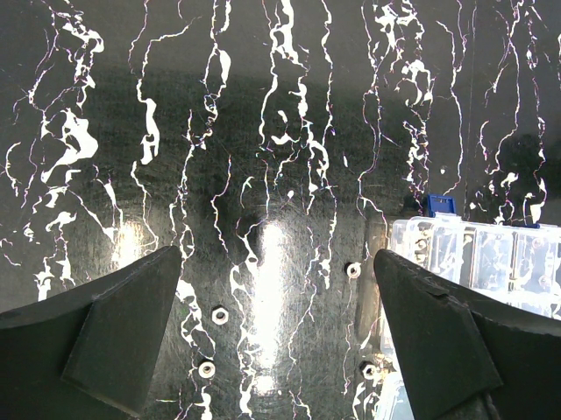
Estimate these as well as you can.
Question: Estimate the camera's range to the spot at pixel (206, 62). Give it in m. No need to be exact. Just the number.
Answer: 0.28

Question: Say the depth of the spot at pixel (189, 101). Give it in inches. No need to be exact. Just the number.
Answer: 11

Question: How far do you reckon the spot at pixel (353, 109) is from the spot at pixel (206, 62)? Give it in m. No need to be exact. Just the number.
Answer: 0.13

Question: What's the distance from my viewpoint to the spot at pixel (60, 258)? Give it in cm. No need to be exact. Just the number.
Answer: 26

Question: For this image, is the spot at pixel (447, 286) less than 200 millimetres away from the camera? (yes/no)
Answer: Yes

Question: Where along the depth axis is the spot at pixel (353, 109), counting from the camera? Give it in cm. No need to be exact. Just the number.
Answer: 31

